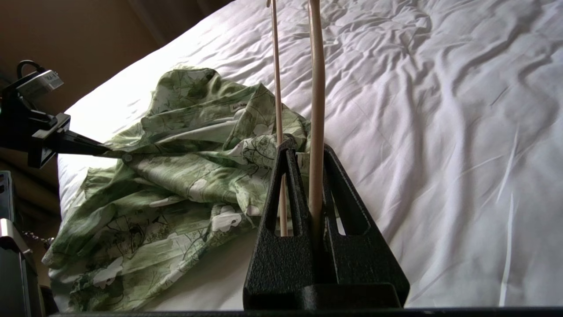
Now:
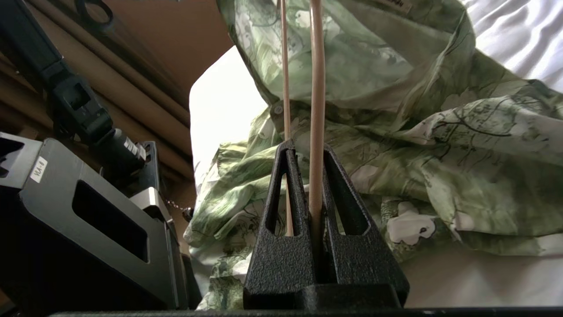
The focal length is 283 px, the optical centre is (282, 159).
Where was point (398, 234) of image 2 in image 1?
[217, 225]
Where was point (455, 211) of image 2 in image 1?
[249, 205]
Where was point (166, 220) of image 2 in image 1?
[22, 251]
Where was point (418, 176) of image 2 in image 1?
[233, 188]
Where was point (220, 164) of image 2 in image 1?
[87, 190]
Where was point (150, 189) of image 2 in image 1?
[3, 220]
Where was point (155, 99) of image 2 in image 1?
hidden
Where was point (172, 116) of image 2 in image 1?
hidden
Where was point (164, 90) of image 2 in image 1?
hidden
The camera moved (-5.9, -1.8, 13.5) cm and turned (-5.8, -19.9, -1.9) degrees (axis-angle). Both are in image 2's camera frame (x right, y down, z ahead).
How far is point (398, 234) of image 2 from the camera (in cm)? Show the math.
Match in image 1: (217, 225)
Lens distortion: small
With the camera's turn undone = (217, 225) rotated by (5.8, 19.9, 1.9) degrees = (315, 194)
Parallax in x = 315 - 398 = -83 px
Pixels from centre = 315 - 282 = 33 px
Depth = (focal length × move right - pixels from centre × move ahead) / parallax = (283 × (-5.9) - 33 × 13.5) / (-83) = (-1669.7 - 445.5) / (-83) = -2115.2 / (-83) = 25.5 cm
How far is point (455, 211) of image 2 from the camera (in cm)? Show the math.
Match in image 1: (249, 205)
Lens distortion: small
With the camera's turn undone = (249, 205) rotated by (5.8, 19.9, 1.9) degrees = (347, 177)
Parallax in x = 347 - 455 = -108 px
Pixels from centre = 347 - 282 = 65 px
Depth = (focal length × move right - pixels from centre × move ahead) / parallax = (283 × (-5.9) - 65 × 13.5) / (-108) = (-1669.7 - 877.5) / (-108) = -2547.2 / (-108) = 23.6 cm
